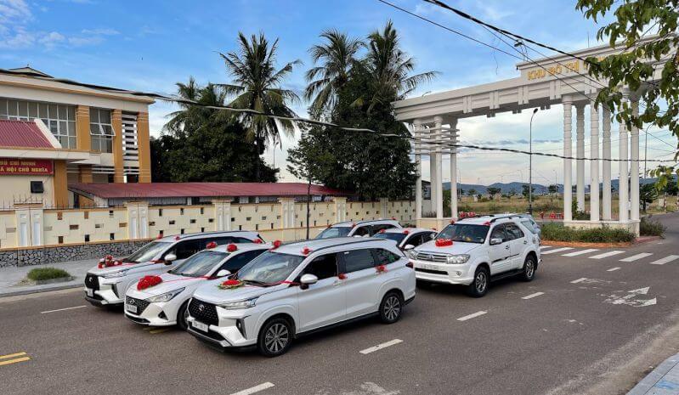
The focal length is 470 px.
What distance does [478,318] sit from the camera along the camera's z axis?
9258mm

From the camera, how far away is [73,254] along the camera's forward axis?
59.7ft

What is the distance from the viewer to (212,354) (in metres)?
7.28

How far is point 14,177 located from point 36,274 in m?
7.65

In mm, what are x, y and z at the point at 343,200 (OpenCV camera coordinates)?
(248, 198, 27219)

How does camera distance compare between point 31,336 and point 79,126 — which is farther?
point 79,126

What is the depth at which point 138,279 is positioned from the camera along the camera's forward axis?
10117mm

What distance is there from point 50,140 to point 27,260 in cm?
608

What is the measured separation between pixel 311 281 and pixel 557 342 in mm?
4178

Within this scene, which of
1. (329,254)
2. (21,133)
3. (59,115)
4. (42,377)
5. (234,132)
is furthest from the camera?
(234,132)

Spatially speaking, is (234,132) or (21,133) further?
(234,132)

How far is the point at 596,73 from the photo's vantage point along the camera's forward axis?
502cm

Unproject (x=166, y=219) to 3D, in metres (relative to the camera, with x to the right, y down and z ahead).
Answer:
(-7.66, 0.98, 20.62)

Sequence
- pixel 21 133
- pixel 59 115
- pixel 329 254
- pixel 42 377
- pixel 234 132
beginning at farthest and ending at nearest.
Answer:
pixel 234 132 > pixel 59 115 > pixel 21 133 > pixel 329 254 > pixel 42 377

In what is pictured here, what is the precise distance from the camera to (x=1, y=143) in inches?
738

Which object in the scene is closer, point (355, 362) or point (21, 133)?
point (355, 362)

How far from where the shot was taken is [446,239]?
12555mm

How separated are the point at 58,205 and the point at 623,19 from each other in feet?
70.5

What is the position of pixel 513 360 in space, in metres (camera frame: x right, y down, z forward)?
(2.56, 2.40, 6.85)

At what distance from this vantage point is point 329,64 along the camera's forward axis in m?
32.7

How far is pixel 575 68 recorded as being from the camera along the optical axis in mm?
22516

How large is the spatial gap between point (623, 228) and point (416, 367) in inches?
845

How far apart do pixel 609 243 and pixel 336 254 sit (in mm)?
18894
